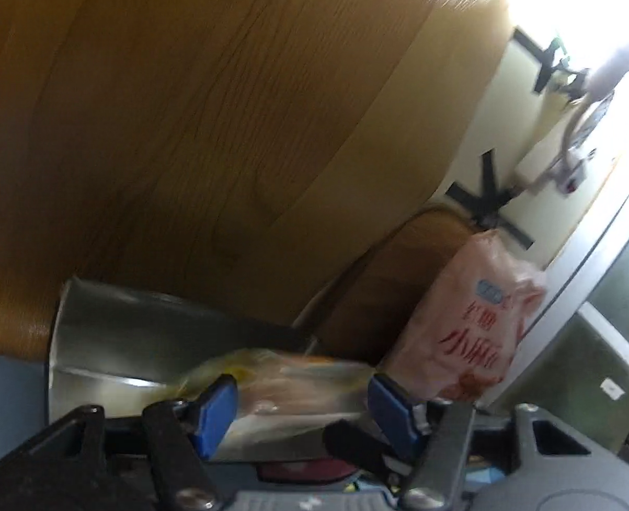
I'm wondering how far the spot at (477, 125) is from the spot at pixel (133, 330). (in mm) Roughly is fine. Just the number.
339
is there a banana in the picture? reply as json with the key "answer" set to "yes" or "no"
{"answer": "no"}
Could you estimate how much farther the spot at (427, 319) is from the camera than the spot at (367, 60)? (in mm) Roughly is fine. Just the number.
137
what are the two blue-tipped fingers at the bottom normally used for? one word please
gripping
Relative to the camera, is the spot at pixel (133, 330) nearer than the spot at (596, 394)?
yep
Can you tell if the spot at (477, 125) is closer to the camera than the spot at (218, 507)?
nope
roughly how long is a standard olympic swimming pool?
an olympic swimming pool is 50 metres long.
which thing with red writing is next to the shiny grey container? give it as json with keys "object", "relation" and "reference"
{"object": "pink plastic bag with red writing", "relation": "next to", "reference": "shiny grey container"}
